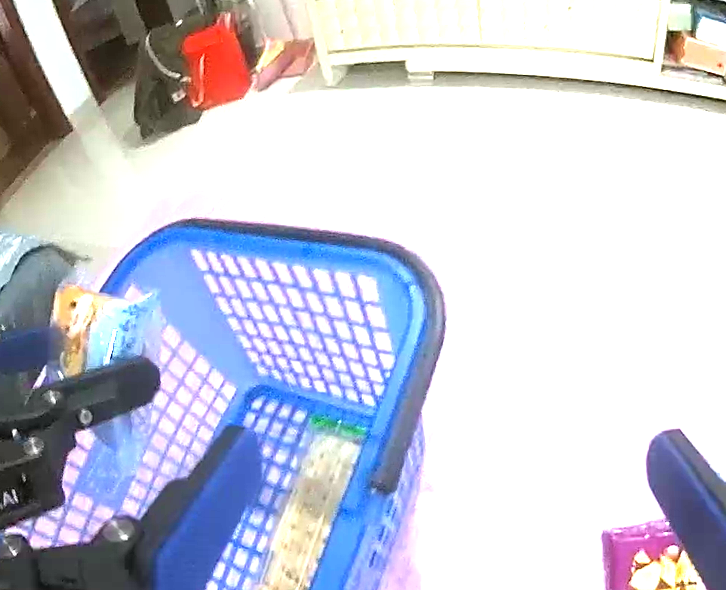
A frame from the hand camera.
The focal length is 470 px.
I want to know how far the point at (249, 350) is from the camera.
About 0.285 m
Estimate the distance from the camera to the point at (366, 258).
About 0.181 m
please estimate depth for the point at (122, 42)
About 3.100 m
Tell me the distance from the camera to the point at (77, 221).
About 1.505 m
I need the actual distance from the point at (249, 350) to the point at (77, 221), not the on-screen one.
About 1.628 m
